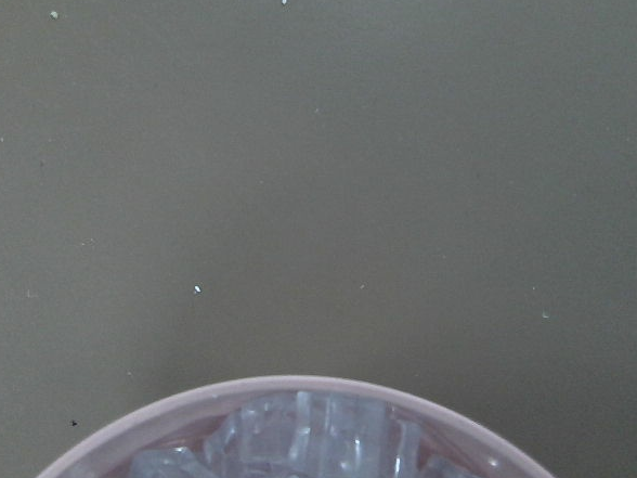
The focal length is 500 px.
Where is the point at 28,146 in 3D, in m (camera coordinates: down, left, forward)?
(-0.045, 0.143, 0.247)

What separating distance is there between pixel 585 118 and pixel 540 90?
0.025 m

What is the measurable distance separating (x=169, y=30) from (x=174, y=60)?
0.64 inches

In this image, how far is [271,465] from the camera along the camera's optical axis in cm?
15.6

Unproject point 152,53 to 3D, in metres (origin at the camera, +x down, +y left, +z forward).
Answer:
(-0.093, 0.083, 0.253)

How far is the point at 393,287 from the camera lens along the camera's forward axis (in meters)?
0.232

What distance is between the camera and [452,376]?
22.5 cm

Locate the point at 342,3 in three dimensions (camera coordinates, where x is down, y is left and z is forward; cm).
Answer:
(-11.8, -1.2, 25.4)

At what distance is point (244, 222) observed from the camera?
239 millimetres

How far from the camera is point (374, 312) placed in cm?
23.0

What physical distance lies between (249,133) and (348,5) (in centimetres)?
8.2

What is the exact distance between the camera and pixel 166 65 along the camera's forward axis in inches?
9.91

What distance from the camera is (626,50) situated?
9.67 inches

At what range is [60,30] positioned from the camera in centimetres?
25.6

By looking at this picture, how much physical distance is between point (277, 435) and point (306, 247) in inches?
3.87

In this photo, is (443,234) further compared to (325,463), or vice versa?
(443,234)

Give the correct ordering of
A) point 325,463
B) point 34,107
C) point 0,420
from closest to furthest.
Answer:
point 325,463 → point 0,420 → point 34,107

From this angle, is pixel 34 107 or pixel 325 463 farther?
pixel 34 107

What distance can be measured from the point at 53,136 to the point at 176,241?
3.24 inches

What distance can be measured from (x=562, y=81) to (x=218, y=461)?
0.226 metres

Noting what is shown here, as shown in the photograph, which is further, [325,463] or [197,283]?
[197,283]

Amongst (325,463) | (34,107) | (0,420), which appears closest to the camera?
(325,463)

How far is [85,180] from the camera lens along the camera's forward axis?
0.244 meters
